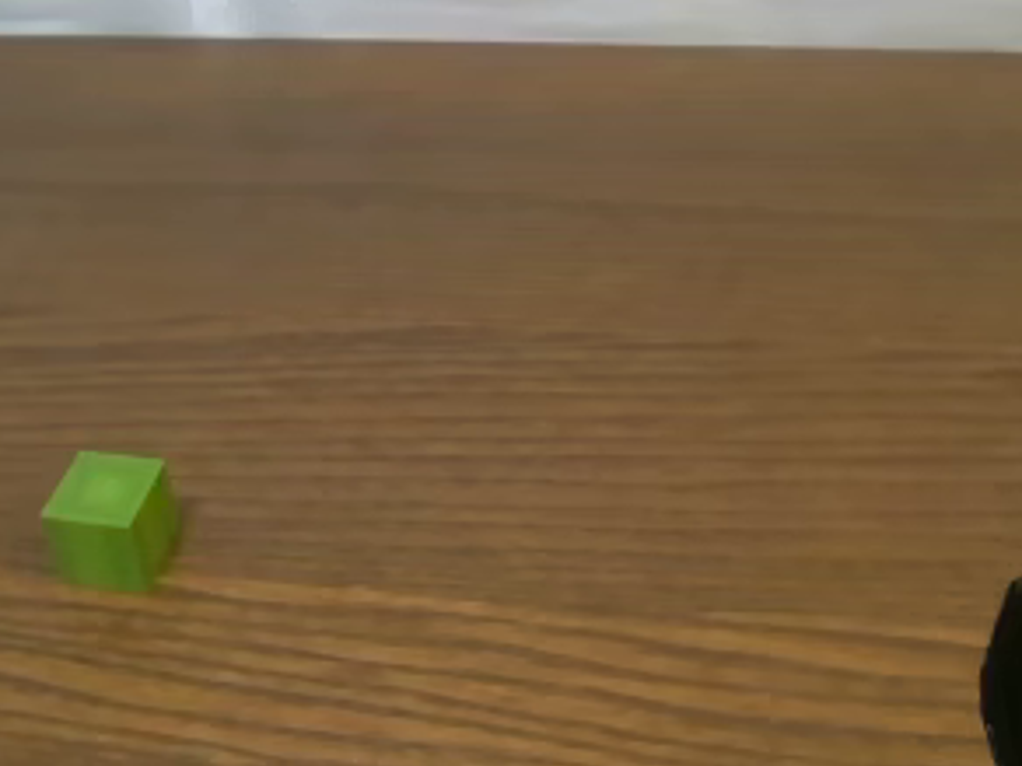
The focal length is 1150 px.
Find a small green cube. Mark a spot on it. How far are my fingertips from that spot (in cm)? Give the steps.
Where the fingertips would meet: pixel (433, 633), depth ~ 9.9 cm
Small green cube: pixel (110, 512), depth ~ 31.4 cm
Ahead = object depth - fingertip depth = 31.4 - 9.9 = 21.5 cm
Right of the fingertips ~ -8.8 cm
Down from the fingertips ~ 3.3 cm
Distance = sqrt(ahead**2 + right**2 + down**2) = sqrt(21.5**2 + (-8.8)**2 + 3.3**2) = 23.5 cm
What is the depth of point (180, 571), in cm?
32.7
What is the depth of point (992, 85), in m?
0.572
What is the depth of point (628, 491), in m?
0.348
